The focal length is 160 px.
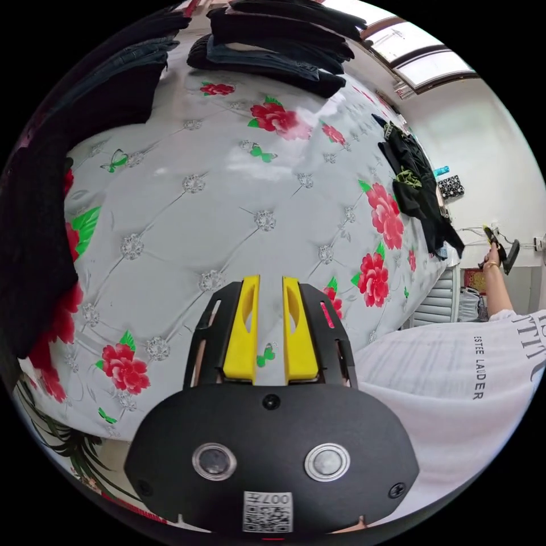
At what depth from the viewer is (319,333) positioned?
7.8 cm

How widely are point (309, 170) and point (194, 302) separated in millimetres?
297

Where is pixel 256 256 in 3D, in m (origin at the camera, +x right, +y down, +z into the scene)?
(-0.025, -0.029, 0.218)

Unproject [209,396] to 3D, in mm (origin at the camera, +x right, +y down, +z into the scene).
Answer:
(-23, 43, 45)

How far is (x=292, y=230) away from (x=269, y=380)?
0.766ft

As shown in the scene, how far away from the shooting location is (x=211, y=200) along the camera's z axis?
19.5 centimetres

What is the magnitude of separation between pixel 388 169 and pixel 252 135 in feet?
1.66

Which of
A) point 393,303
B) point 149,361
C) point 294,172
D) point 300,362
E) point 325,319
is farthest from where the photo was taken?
point 393,303

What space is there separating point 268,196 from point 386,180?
45.5 centimetres

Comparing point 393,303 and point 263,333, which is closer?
point 263,333

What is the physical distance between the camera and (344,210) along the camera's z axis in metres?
0.29

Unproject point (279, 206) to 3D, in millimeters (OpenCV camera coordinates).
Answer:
(8, -110, 235)

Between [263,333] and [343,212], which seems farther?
[343,212]

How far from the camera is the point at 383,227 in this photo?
1.148ft

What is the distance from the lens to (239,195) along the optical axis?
21.0 cm

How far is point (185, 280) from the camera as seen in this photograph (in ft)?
0.59

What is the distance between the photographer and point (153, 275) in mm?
164

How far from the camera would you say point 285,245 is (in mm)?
237

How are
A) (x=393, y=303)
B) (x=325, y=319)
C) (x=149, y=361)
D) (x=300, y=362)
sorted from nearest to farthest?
(x=300, y=362) → (x=325, y=319) → (x=149, y=361) → (x=393, y=303)

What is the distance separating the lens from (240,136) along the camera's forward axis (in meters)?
0.21

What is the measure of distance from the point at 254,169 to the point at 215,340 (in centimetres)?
25.2

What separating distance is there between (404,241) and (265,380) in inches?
21.00
